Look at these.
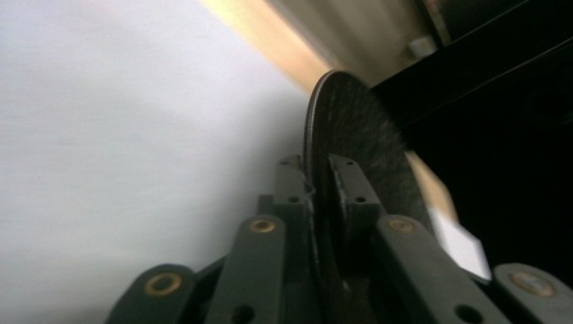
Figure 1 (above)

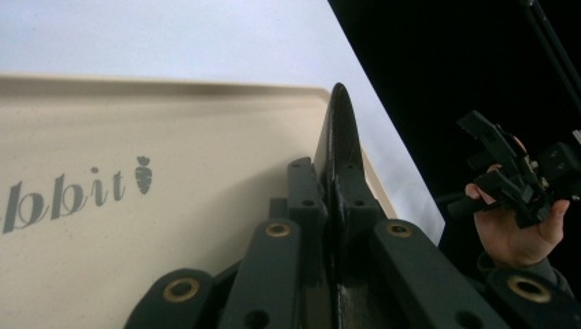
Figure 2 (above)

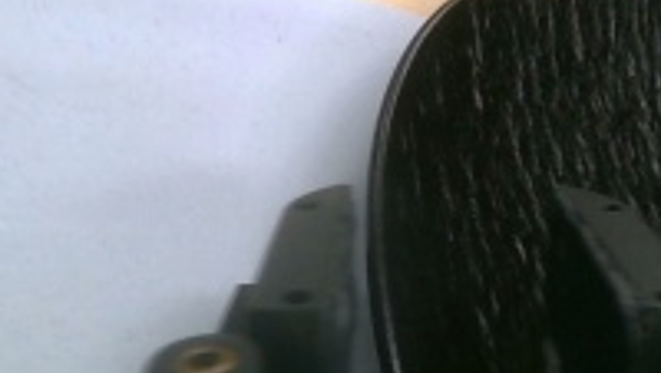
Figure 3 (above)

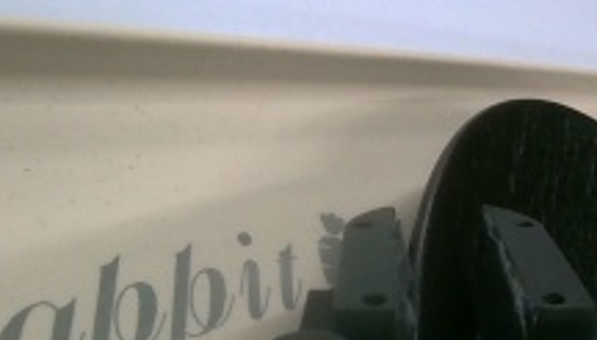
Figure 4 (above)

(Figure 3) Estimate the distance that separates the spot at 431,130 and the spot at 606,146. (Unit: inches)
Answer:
It comes to 2.4 in.
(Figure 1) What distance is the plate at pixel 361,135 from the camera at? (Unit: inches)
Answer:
Roughly 7.8 in.
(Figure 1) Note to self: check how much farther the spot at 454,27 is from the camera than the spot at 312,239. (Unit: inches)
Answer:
That's about 44.4 in.
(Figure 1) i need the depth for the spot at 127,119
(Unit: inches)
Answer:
It's about 3.4 in away.
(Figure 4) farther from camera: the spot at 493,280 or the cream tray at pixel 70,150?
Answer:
Farther: the cream tray at pixel 70,150
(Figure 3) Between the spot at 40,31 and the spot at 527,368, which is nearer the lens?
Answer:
The spot at 527,368 is nearer.
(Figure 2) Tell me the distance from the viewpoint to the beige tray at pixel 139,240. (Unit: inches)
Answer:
The beige tray at pixel 139,240 sits about 5.3 in away.
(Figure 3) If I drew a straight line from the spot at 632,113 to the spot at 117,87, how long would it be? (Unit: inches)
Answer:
Looks like 4.9 in.
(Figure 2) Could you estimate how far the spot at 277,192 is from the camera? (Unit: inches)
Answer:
The spot at 277,192 sits about 8.8 in away.
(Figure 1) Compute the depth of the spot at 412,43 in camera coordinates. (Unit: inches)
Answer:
About 58.8 in.
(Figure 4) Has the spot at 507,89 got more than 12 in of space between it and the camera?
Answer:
no
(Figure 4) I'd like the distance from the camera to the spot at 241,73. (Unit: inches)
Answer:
Approximately 5.5 in.
